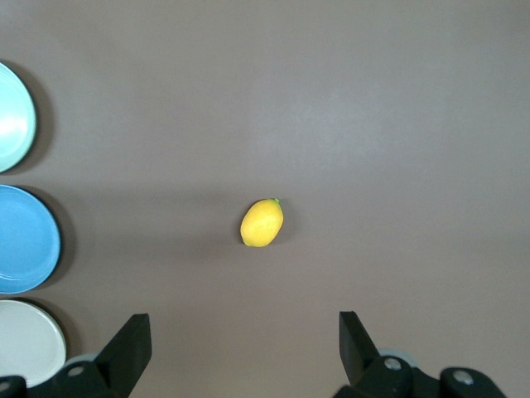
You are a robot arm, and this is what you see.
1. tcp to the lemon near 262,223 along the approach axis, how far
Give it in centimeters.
36 cm
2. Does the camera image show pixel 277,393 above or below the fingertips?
below
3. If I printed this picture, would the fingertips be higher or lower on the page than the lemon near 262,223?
lower
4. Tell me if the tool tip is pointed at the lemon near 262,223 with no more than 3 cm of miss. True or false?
true
